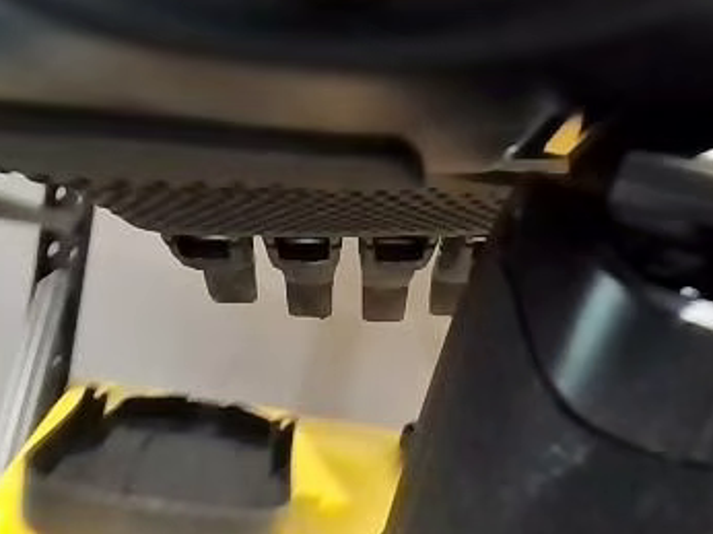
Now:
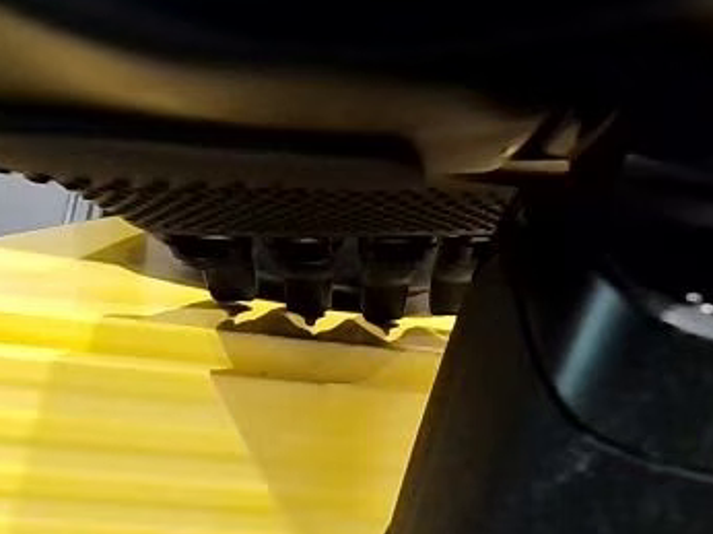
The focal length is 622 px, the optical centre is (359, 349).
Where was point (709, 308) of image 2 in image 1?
on the gripper
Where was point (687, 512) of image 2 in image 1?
on the gripper
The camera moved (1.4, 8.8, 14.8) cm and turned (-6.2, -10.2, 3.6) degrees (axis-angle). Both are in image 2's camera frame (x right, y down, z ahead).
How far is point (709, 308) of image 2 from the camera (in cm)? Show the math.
In image 1: it moves with the camera, so can't triangulate
Estimated depth: about 5.7 cm
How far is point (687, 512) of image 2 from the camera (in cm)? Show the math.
In image 1: it moves with the camera, so can't triangulate
Estimated depth: about 6.0 cm
